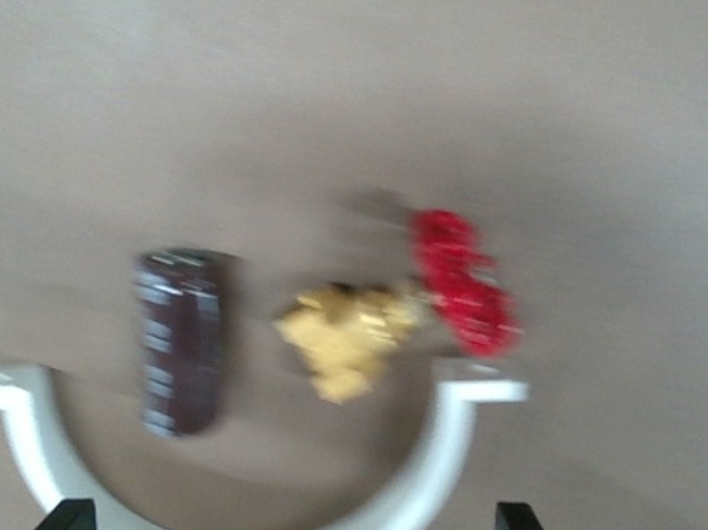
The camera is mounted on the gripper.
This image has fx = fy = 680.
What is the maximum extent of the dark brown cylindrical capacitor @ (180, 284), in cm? Around 6.5 centimeters, longest side.
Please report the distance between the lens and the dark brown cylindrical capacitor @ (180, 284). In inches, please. 8.7 inches from the camera.
